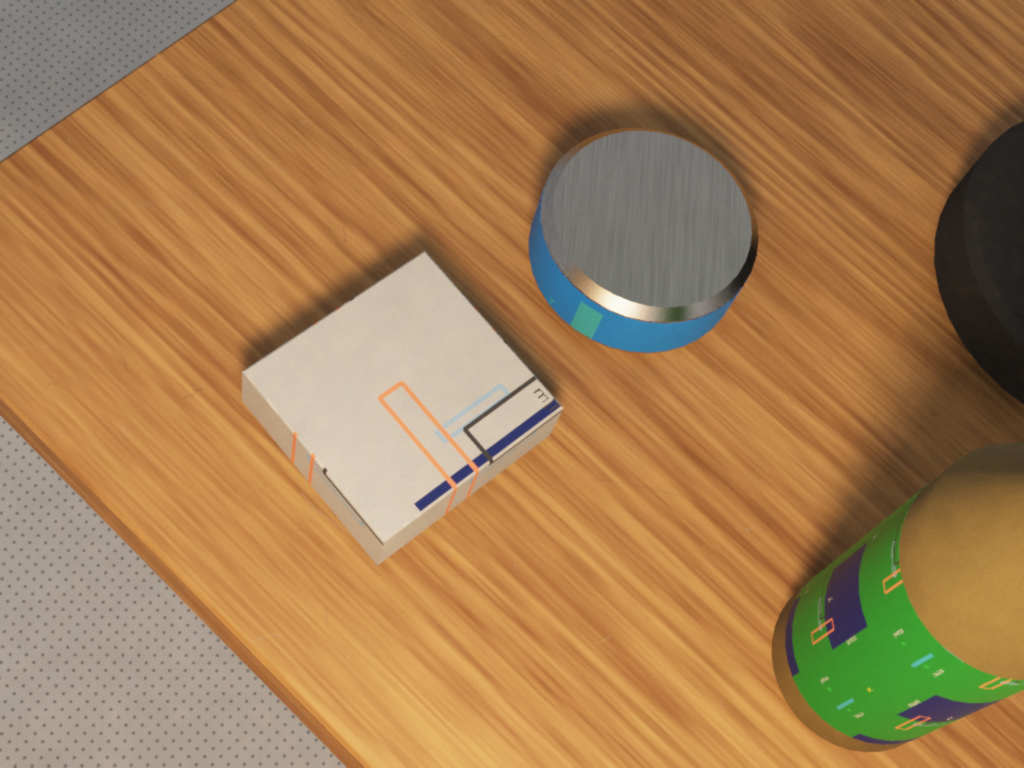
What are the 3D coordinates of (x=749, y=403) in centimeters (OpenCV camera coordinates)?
(9.2, 0.8, 56.4)

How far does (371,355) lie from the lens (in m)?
0.52

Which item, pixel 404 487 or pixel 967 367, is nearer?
pixel 404 487

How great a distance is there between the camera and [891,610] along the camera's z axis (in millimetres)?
429

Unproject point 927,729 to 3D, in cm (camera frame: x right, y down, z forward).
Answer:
(13.6, 11.3, 47.9)

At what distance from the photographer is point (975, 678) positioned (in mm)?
418

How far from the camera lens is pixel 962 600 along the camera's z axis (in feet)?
1.30

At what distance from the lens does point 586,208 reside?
1.793 ft

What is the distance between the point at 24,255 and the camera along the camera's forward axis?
1.767 ft

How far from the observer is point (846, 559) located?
18.59 inches

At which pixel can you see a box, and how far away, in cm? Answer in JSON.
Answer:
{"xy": [399, 405], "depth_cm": 50.9}

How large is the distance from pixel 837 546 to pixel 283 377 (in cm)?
21.4

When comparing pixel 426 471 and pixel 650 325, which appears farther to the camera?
pixel 650 325

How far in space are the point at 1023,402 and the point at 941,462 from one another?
0.146ft

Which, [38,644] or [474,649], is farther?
[38,644]

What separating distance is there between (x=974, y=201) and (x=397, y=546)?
0.879 feet

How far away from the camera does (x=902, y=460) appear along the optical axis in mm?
565

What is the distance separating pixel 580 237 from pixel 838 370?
120mm
